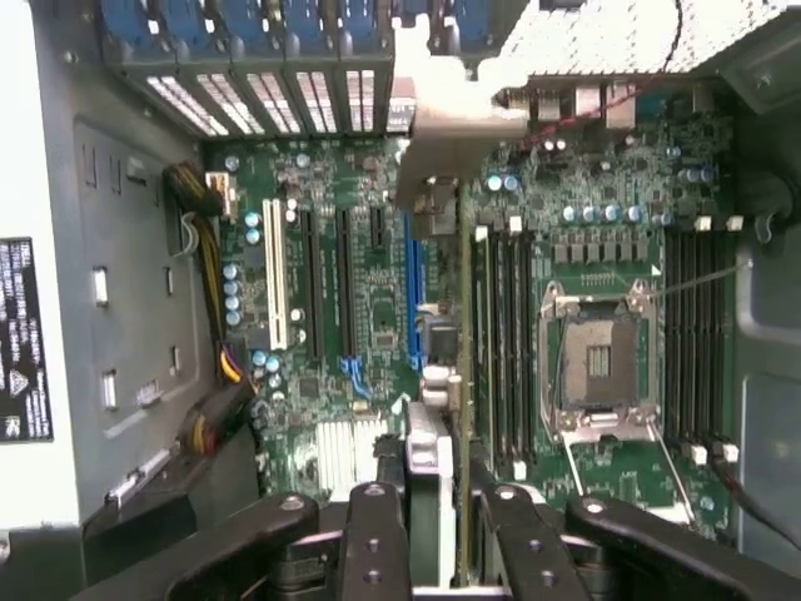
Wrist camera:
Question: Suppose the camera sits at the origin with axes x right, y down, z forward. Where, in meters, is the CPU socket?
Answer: (0.124, 0.022, 0.308)

